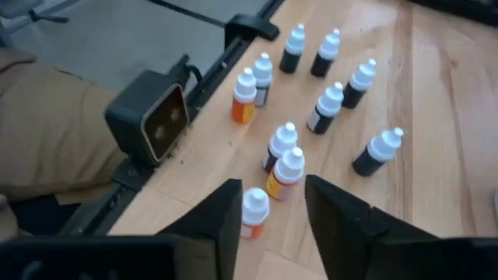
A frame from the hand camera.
Prompt: Which direction, right or left, would the orange-filled bottle @ (244, 90) need to go to end up on the other side of the round white cap @ (362, 78) as seen by the camera?
Response: Right.

Prompt: Which of the orange-filled bottle @ (244, 90) or the small bottle @ (379, 152) could be slid right, as the camera sees it, without getting any closer to the other?
Response: The small bottle.

Prompt: If objects were handed over in order from the top of the image to the bottom, which of the small bottle @ (379, 152) or the orange-filled bottle @ (244, 90) would be handed over last?
Response: The small bottle.

Prompt: To bring the round white cap @ (362, 78) and the gripper together by moving only the gripper, which way should it go in the camera view: right or left?
Response: Right.

